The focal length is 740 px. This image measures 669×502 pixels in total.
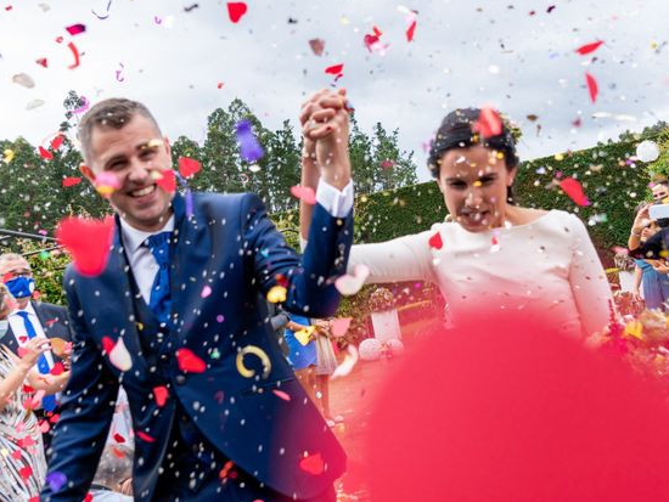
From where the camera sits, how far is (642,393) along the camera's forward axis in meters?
2.12

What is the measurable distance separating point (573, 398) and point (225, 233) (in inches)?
44.0

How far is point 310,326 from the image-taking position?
326 inches

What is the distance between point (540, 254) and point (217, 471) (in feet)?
4.27

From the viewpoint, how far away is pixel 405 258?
2621mm

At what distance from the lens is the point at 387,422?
7.48 ft

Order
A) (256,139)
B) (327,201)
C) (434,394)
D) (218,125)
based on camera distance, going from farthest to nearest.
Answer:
1. (218,125)
2. (256,139)
3. (434,394)
4. (327,201)

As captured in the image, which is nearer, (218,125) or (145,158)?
(145,158)

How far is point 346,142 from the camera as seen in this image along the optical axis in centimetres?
193

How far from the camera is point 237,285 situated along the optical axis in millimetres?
2165

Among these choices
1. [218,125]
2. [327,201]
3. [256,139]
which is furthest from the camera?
[218,125]

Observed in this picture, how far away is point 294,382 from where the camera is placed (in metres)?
2.22

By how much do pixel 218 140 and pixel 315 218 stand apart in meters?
2.92

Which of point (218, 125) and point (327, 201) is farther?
point (218, 125)

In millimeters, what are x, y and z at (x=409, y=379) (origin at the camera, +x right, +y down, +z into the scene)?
(236, 406, 2322)

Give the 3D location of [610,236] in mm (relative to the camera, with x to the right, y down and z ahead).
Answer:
(5566, -296, 14827)

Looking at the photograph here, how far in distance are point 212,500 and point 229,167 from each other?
348 centimetres

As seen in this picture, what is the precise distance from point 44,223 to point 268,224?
29413 millimetres

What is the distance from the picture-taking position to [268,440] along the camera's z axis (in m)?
2.09

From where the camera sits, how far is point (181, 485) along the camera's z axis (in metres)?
2.13

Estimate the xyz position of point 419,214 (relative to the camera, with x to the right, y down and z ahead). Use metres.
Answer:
(1.99, -0.86, 17.39)

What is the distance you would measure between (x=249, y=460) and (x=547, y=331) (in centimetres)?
101

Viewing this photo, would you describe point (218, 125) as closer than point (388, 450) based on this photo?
No
